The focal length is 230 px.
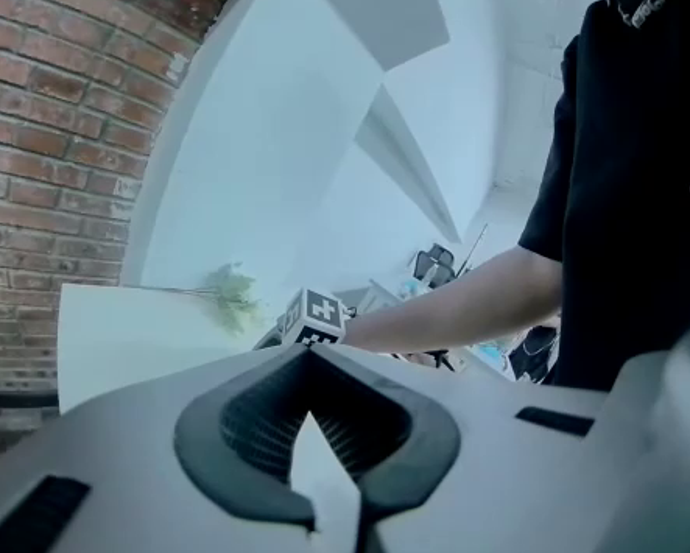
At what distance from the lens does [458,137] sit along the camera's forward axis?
1293 millimetres

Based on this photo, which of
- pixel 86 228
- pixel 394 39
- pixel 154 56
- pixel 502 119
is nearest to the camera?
pixel 154 56

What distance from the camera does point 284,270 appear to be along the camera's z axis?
0.67 metres

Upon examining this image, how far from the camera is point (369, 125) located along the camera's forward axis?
837 millimetres

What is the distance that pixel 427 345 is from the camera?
0.32 m

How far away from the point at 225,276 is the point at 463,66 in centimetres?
143.0

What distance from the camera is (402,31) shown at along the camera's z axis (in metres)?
0.36

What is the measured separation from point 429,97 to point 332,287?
3.647ft

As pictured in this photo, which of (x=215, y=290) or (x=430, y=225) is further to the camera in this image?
(x=430, y=225)

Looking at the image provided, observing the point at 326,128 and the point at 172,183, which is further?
the point at 326,128

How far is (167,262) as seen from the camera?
1.248ft

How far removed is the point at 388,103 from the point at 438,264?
6.231 feet

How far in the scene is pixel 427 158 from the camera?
105.4 centimetres

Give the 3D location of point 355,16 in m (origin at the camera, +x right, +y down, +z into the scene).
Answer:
(0.049, -0.518, 0.309)

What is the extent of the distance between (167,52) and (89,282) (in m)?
0.59

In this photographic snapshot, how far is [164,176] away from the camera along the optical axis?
0.995ft

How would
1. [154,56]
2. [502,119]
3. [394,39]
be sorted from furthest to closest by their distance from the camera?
[502,119]
[394,39]
[154,56]

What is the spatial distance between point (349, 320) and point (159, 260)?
1.204 ft

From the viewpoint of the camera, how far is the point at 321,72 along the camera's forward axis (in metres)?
0.37

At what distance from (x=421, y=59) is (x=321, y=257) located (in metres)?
0.94

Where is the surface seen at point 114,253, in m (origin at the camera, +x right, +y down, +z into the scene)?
(-0.557, -0.034, 0.412)

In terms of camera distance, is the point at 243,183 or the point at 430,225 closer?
the point at 243,183

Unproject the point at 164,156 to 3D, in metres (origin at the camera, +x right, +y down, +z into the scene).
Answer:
(-0.322, -0.209, 0.310)
